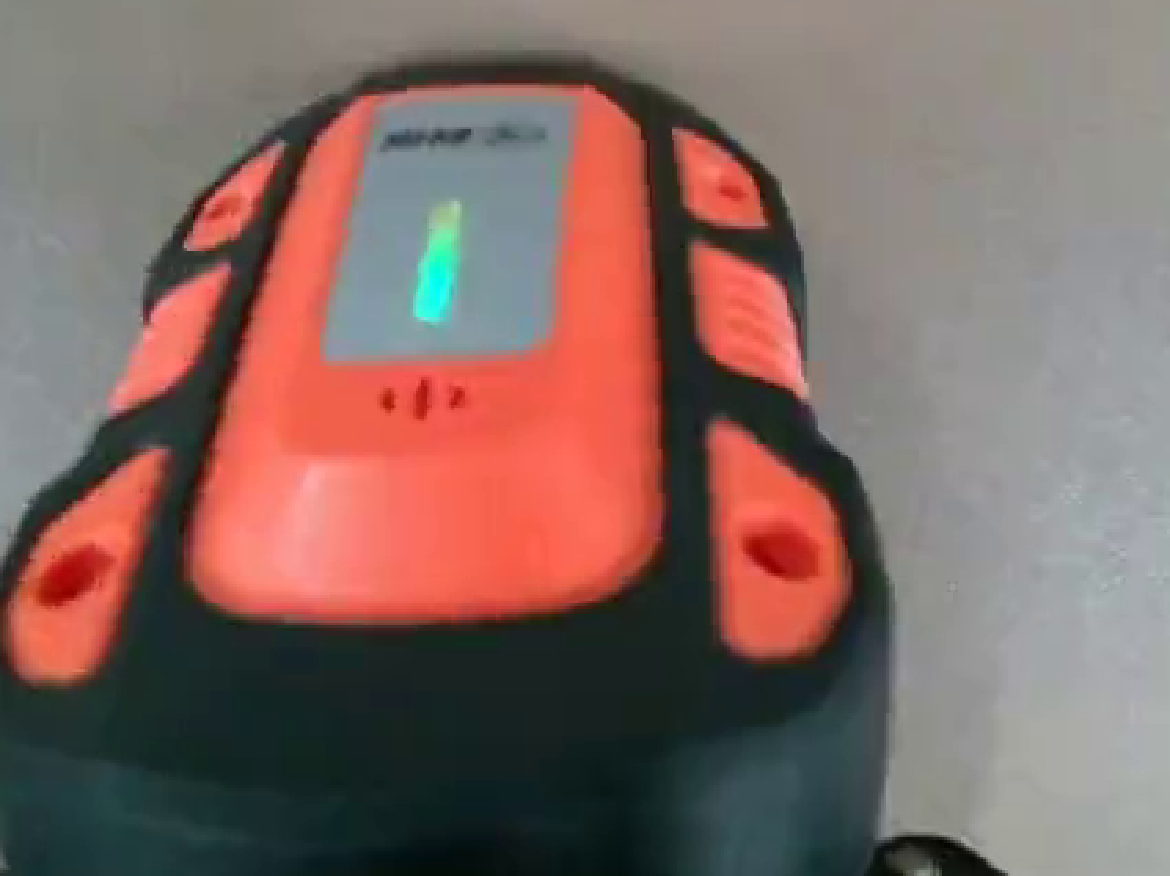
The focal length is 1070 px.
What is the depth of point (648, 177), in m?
0.106
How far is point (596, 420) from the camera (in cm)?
7.8
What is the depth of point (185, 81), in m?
0.136
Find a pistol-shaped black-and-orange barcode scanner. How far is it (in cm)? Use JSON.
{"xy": [428, 665], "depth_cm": 6.7}
